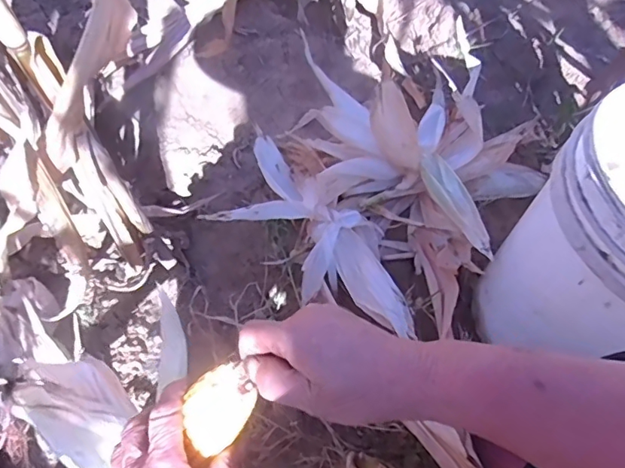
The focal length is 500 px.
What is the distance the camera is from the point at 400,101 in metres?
0.760

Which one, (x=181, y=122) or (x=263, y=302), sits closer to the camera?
(x=263, y=302)

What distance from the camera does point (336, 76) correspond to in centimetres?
115.0

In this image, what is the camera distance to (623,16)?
1247 millimetres

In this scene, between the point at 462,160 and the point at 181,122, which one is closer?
the point at 462,160

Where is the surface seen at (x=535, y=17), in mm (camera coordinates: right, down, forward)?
(558, -543, 1248)

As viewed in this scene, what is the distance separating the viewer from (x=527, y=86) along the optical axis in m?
1.159

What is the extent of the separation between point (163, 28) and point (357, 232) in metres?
0.678

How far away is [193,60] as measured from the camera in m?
1.168

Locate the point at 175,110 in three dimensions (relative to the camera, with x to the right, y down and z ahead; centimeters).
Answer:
(-29.6, -26.7, 107.8)

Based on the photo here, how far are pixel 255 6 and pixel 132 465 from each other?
1.147m

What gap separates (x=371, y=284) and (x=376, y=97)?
0.287 m

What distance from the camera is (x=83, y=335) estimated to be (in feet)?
2.597

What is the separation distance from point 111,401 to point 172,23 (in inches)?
35.38

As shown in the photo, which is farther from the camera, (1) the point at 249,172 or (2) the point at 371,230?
(1) the point at 249,172

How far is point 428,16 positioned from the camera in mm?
1282

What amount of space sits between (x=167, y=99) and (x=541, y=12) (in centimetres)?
94.4

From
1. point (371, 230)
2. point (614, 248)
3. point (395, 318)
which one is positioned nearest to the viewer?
point (614, 248)

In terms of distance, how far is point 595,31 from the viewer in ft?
4.057

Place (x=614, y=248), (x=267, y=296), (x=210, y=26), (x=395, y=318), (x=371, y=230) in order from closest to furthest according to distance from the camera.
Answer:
1. (x=614, y=248)
2. (x=395, y=318)
3. (x=371, y=230)
4. (x=267, y=296)
5. (x=210, y=26)

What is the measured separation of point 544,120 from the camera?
1.093 metres

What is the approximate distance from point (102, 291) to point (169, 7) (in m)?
0.789

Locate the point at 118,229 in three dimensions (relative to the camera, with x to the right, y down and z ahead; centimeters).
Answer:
(-27.5, -0.7, 70.5)
